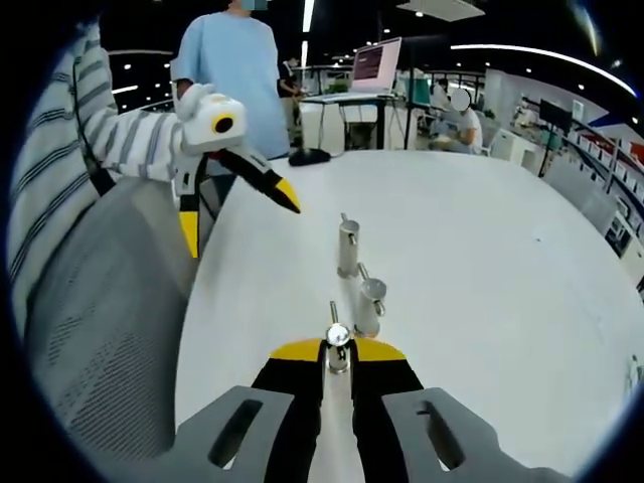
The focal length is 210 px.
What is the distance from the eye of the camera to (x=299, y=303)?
8.39 inches

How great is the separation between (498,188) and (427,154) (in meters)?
0.256

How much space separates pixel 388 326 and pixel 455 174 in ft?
1.552

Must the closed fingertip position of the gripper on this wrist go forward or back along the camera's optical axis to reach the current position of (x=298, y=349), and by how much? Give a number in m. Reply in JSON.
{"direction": "back", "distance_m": 0.034}

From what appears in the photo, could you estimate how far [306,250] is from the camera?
0.274m

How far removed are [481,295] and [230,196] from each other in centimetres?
46.8

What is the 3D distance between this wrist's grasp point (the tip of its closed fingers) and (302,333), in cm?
7.3

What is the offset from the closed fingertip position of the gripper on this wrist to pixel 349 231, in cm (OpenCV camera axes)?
(1.2, -7.4, 7.2)

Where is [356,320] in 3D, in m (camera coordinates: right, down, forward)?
(0.021, 0.067, 0.181)

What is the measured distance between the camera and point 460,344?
0.165 meters

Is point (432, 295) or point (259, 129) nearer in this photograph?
point (432, 295)

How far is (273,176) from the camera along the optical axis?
0.253 m

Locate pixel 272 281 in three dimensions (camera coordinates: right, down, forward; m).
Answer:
(-0.070, 0.041, 0.236)

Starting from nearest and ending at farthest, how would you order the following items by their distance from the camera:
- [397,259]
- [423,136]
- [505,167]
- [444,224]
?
[397,259] → [444,224] → [505,167] → [423,136]

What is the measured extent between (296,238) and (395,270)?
0.140 meters

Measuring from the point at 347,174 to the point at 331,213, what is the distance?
0.165 metres

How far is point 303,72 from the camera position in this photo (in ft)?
12.563

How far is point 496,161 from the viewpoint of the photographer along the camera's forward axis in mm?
635

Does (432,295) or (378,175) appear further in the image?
(378,175)

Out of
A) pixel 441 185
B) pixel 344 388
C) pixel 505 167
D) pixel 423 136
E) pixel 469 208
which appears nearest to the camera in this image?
pixel 344 388

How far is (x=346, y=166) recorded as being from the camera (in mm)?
494

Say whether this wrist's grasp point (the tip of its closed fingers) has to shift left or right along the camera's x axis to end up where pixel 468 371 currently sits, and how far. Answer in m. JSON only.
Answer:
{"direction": "right", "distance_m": 0.122}

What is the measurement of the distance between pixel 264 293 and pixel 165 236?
17.6 cm

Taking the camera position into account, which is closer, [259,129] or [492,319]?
[492,319]

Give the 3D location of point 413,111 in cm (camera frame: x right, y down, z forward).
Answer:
(76.4, -127.9, 163.5)

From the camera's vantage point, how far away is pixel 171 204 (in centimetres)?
25.9

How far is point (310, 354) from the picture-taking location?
0.087 meters
